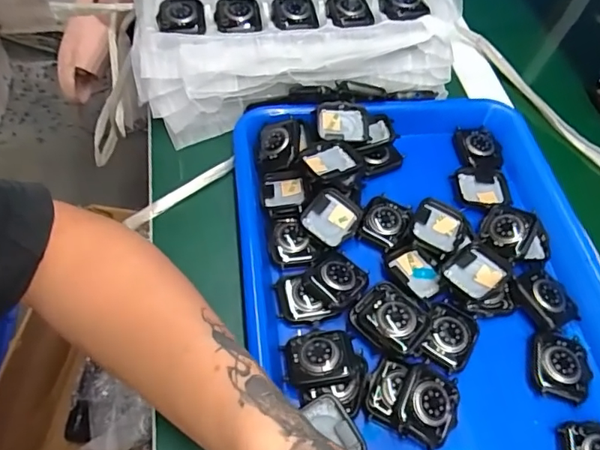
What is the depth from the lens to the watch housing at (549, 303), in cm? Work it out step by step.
Edge pixels: (523, 272), (561, 327)
Real size parallel to the image plane ~ 4.6 cm
Size in pixels = sqrt((561 - 523)**2 + (327 - 272)**2) = 67 px
Focal length ~ 500 px
Distance = focal length * real size / size in pixels = 500 * 4.6 / 67 = 34.3 cm
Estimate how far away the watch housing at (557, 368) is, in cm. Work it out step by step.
Edge pixels: (558, 332), (558, 398)
Real size parallel to the image plane ~ 4.3 cm
Size in pixels = 398 - 332 = 66 px
Distance = focal length * real size / size in pixels = 500 * 4.3 / 66 = 32.6 cm
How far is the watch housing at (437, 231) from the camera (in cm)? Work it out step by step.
Edge pixels: (414, 212), (463, 242)
Real size parallel to the image plane ~ 4.2 cm
Size in pixels = sqrt((463 - 414)**2 + (242 - 212)**2) = 57 px
Distance = focal length * real size / size in pixels = 500 * 4.2 / 57 = 36.8 cm
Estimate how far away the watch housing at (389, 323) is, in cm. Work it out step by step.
Edge pixels: (360, 299), (420, 342)
Real size parallel to the image plane ~ 4.9 cm
Size in pixels = sqrt((420 - 360)**2 + (342 - 299)**2) = 74 px
Distance = focal length * real size / size in pixels = 500 * 4.9 / 74 = 33.1 cm
